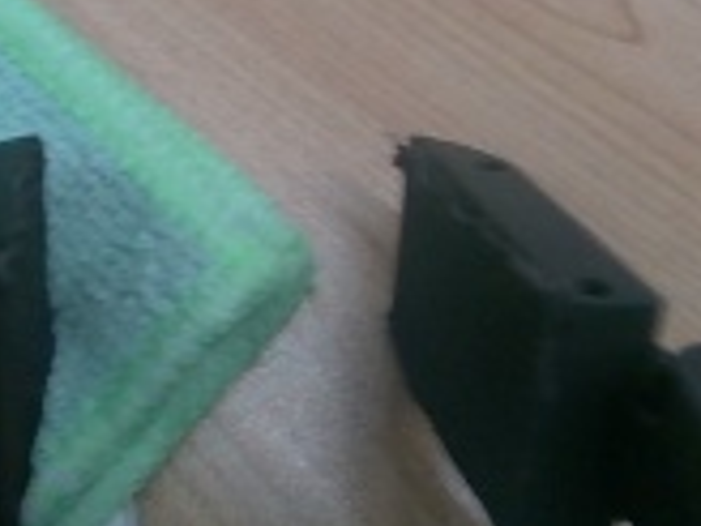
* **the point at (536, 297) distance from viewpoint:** 73 millimeters
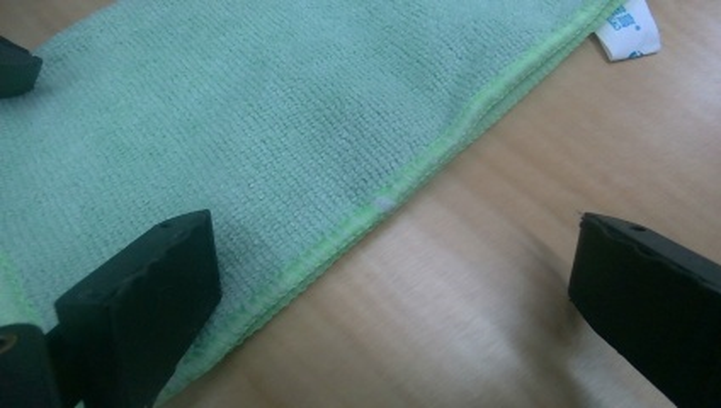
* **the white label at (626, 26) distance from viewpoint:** 133 millimeters
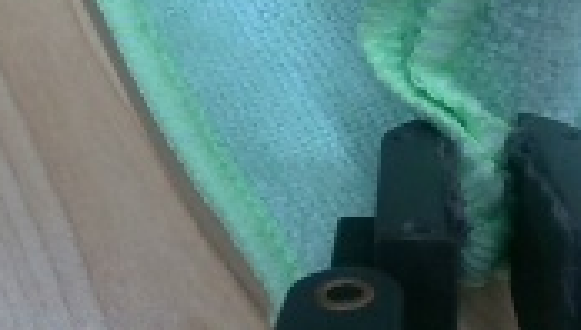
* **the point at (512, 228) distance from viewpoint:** 92 millimeters
